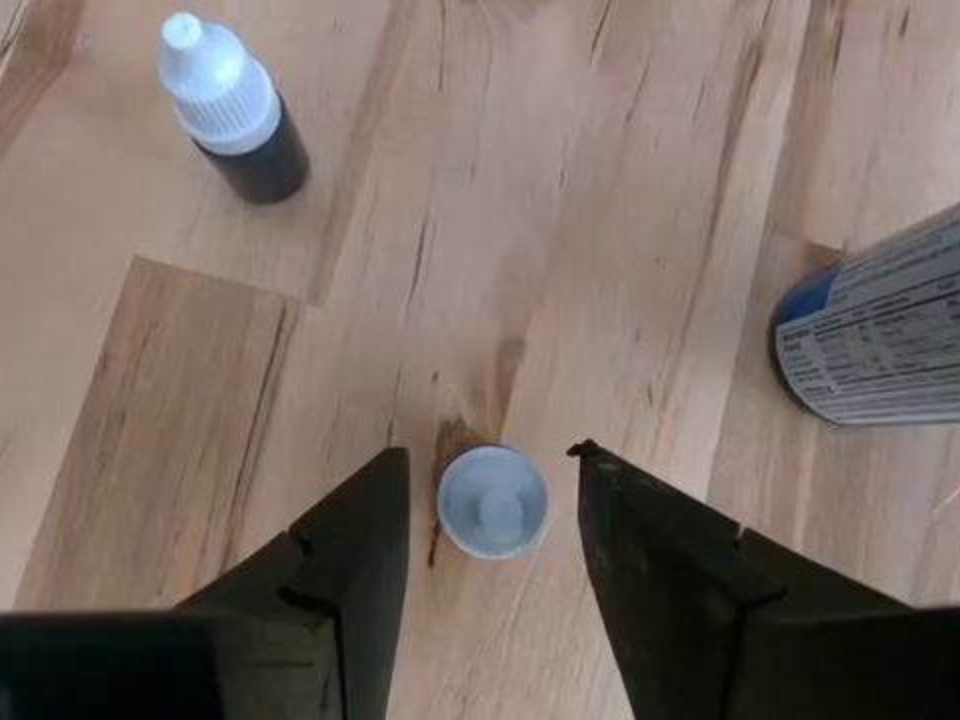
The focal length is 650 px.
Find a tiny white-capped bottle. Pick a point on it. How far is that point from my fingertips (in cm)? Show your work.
Where the fingertips would meet: at (501, 472), depth: about 10.9 cm
Tiny white-capped bottle: at (231, 109), depth: about 10.8 cm
Ahead = object depth - fingertip depth = 10.8 - 10.9 = -0.1 cm
Right of the fingertips: about -4.5 cm
Down from the fingertips: about -6.1 cm
Distance = sqrt(ahead^2 + right^2 + down^2) = sqrt((-0.1)^2 + (-4.5)^2 + (-6.1)^2) = 7.6 cm
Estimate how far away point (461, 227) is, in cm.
14.1
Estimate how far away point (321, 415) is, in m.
0.136
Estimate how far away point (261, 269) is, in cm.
14.1
